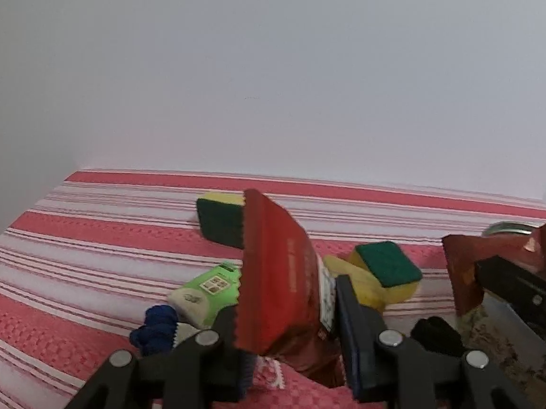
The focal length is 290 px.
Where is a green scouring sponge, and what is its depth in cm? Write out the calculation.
Pixel: (221, 210)
Edge pixels: (219, 243), (220, 192)
Apparent size = √((220 − 219)² + (243 − 192)²) = 51 px
Actual size ≈ 5.5 cm
Distance = focal length × actual size ÷ apparent size = 290 × 5.5 ÷ 51 = 31.3 cm
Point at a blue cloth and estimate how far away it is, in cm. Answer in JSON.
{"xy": [155, 336], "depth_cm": 16.6}
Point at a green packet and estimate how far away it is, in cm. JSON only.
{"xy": [210, 291], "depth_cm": 21.3}
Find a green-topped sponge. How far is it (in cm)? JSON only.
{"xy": [384, 259], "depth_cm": 27.3}
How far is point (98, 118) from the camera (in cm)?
42.7
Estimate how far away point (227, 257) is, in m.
0.297
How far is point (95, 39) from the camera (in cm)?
35.3
